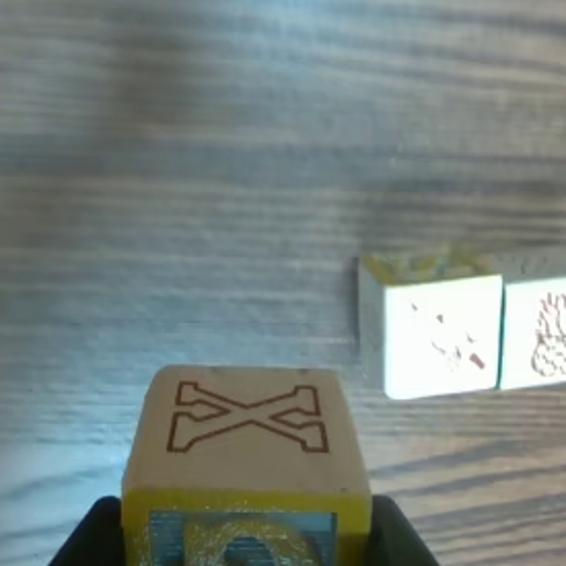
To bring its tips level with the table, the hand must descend 0.10 m.
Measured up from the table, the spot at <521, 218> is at 0.00 m.
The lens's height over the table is 0.18 m.
